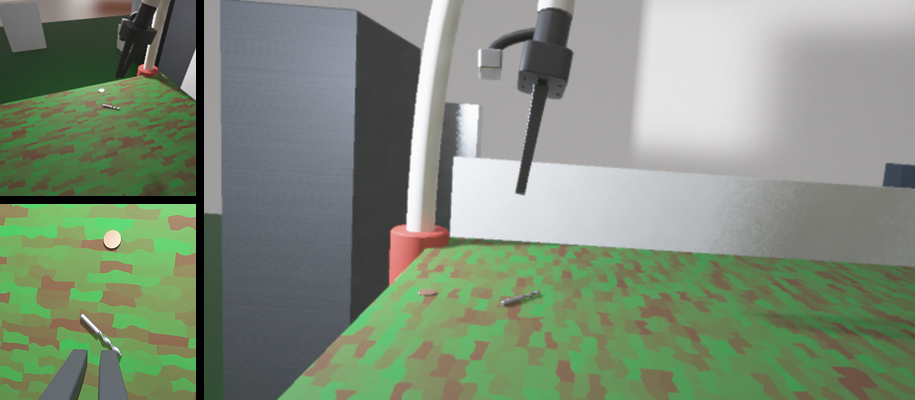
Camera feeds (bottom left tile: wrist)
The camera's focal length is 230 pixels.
Operator: What is the distance between the coin @ x=112, y=239 and pixel x=75, y=308, measured point to point? Reply in plain English.
Robot: They're about 8.9 cm apart.
Operator: Distance of the coin @ x=112, y=239 from the lens? Reply in plain English.
Robot: About 25.1 cm from the camera.
Operator: Q: distance between pixel x=165, y=318 and pixel x=20, y=385? Reply in plain English.
Robot: Approximately 20.1 cm.
Operator: how far away is pixel x=137, y=365 from pixel x=182, y=294
Reply in plain English.
Robot: About 9.1 cm, straight-line.
Operator: Could you work out the distance between pixel x=61, y=317 and pixel x=96, y=347? Reply in plain English.
Robot: Around 5.5 cm, point to point.
